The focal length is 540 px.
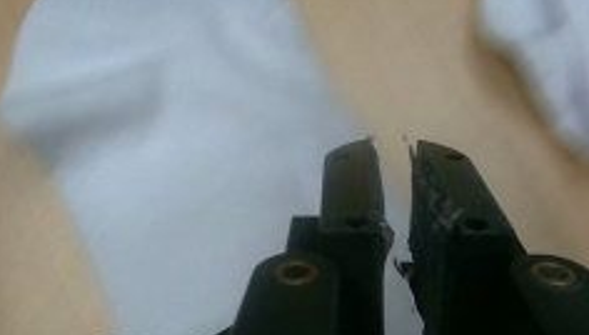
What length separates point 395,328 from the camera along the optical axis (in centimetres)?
12.1

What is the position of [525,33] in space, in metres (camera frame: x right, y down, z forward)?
(0.074, -0.043, 0.167)

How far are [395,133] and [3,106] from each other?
0.364 feet

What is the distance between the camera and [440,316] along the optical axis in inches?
3.05

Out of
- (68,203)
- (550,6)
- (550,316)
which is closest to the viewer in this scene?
(550,316)

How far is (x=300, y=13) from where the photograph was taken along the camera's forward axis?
170 millimetres

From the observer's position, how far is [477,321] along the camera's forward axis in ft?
0.248

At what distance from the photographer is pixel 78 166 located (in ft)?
0.499

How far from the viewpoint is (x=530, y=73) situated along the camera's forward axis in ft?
0.534

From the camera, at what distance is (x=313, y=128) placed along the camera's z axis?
0.512ft

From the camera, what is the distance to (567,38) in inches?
6.57

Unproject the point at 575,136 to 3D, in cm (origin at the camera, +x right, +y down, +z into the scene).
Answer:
(8.4, -0.9, 15.6)

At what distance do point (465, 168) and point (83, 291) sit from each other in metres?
0.102

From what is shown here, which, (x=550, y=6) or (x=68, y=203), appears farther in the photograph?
(x=550, y=6)

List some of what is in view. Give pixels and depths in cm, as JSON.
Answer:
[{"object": "flat sock", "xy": [173, 151], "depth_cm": 15.3}]

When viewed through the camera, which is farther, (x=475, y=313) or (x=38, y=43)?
(x=38, y=43)

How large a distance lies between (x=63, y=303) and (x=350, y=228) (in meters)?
0.095

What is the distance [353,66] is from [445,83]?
2.9 centimetres
